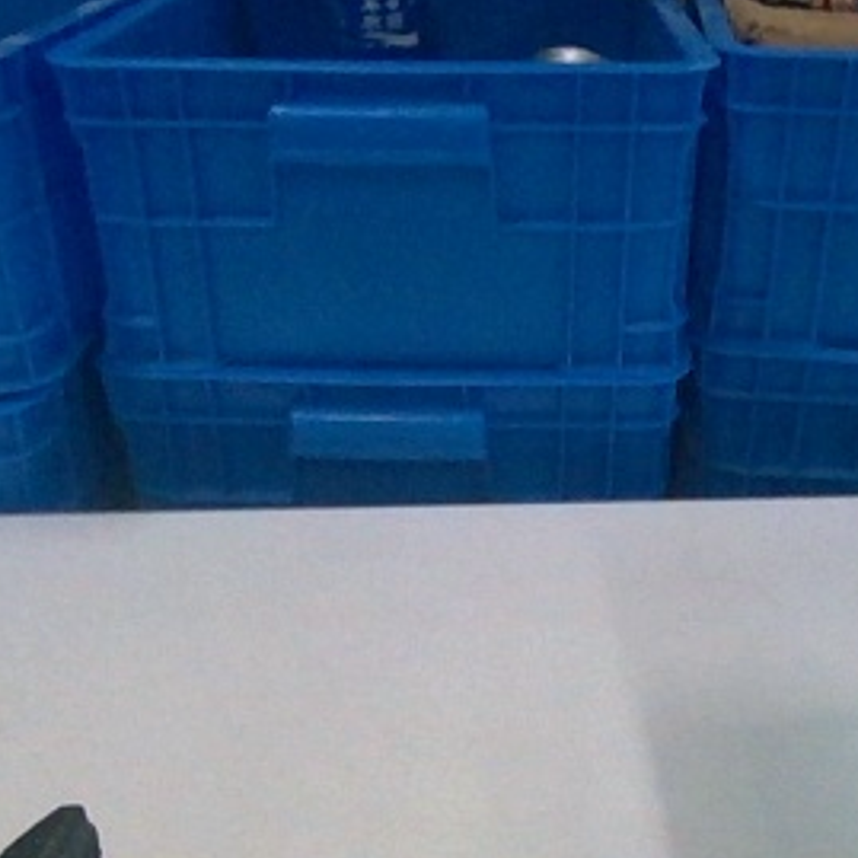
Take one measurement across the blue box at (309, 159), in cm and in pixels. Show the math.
True span ≈ 28.9 cm
Edge pixels: (86, 157), (689, 164)
Apparent span = √((689 - 86)² + (164 - 157)²) = 603 px
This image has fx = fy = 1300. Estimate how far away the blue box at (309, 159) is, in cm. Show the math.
Depth = focal length × true span / apparent span = 1300 × 28.9 / 603 = 62.3 cm
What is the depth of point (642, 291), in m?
0.659
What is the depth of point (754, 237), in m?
0.681
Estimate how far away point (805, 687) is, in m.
0.524
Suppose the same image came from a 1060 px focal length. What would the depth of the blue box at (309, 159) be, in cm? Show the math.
Depth = focal length × true span / apparent span = 1060 × 28.9 / 603 = 50.8 cm
